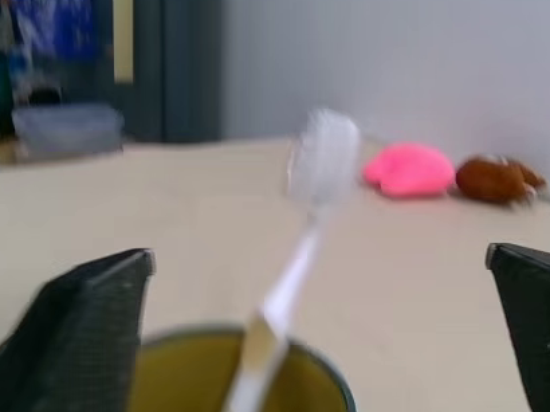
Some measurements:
<question>I need the actual distance from the point at (97, 353) to the point at (58, 381), not the on-screen one. (in cm) Number only.</question>
<answer>0.9</answer>
<question>Guess how far the point at (541, 171) is from the lens. (in cm) Number only.</question>
<answer>70.3</answer>
<question>Distance between the point at (124, 389) and the point at (541, 171) please
(in cm) Number only.</question>
<answer>73.6</answer>
<question>Any idea how far the point at (63, 360) is from the point at (93, 344), in cm? Number only.</question>
<answer>0.7</answer>
<question>How far is the point at (93, 344) from where the picture was taken, in cm? Number only.</question>
<answer>7.1</answer>
<question>does the camera sit more than 4.1 centimeters from the point at (97, 353)
(Y/N)</question>
<answer>Y</answer>
<question>Is it more than 12 centimeters from the camera to the point at (113, 401)? (Y/N)</question>
<answer>N</answer>
<question>Distance of the point at (63, 360) from the lens, in cm? Number only.</question>
<answer>6.4</answer>
